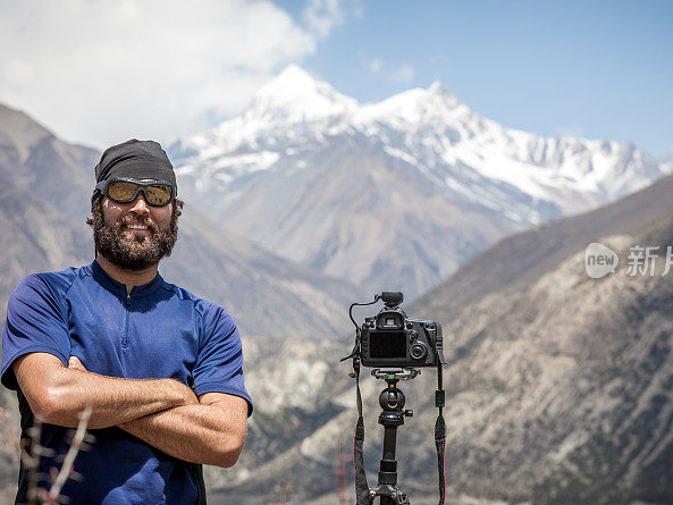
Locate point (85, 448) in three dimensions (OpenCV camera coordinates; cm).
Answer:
(-97, 76, 362)

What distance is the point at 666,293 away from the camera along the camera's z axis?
74.2 meters

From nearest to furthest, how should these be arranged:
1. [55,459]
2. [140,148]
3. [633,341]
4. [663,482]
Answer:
[55,459], [140,148], [663,482], [633,341]

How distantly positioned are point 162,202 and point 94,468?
1.17 m

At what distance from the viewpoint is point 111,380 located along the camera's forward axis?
3.65m

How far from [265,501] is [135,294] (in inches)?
3101

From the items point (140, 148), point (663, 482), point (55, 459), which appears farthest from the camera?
point (663, 482)

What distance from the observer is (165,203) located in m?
4.11

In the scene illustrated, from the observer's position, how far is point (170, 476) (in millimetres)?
3763

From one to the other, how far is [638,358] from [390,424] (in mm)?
72791

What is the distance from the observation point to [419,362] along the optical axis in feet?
16.3

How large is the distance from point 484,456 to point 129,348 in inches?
2862

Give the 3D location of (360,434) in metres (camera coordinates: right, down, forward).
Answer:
(0.12, 0.93, 4.72)

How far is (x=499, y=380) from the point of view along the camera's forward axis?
7806 cm

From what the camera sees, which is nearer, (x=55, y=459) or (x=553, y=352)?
(x=55, y=459)

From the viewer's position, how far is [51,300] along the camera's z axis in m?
3.86

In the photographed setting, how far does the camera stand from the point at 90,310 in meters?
3.93

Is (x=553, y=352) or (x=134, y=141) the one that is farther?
(x=553, y=352)

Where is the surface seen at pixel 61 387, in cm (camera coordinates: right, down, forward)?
(-105, 52, 358)

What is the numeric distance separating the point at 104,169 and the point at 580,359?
75565mm

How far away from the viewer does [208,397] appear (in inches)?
155

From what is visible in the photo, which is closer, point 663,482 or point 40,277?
point 40,277

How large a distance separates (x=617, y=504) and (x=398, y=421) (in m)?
62.2
